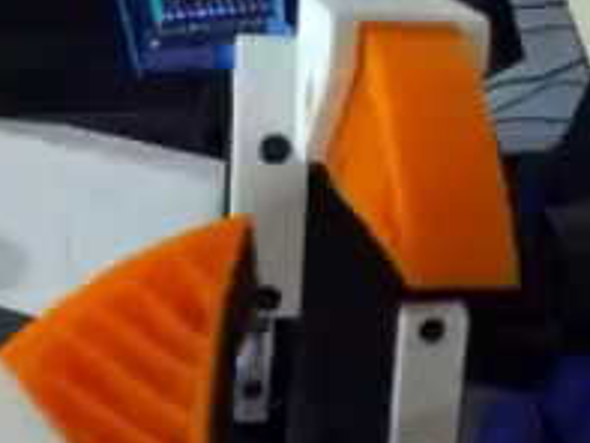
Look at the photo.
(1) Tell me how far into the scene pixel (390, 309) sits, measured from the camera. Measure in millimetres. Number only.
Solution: 297
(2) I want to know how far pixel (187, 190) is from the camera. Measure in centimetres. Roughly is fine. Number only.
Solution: 32
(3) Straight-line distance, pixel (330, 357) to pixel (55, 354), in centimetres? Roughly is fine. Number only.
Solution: 17
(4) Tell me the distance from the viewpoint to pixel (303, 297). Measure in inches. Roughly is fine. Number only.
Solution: 12
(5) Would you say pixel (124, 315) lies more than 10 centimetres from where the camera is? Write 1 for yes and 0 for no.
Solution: 1
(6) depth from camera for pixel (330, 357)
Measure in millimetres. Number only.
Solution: 301
